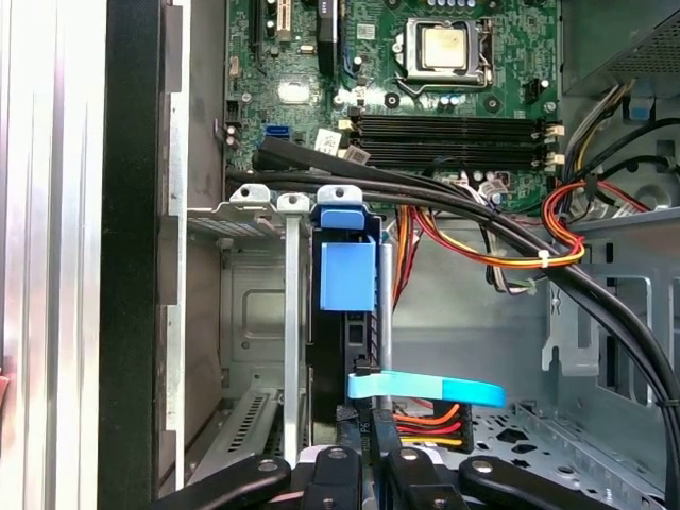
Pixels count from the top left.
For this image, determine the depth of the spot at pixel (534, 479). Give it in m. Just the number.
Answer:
0.099
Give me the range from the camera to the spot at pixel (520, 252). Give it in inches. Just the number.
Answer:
9.7
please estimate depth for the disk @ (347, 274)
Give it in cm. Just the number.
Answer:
16.1
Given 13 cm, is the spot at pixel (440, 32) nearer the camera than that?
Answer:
No
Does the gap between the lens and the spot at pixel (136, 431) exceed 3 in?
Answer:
Yes
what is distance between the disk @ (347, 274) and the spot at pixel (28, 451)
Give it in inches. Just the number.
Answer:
12.1
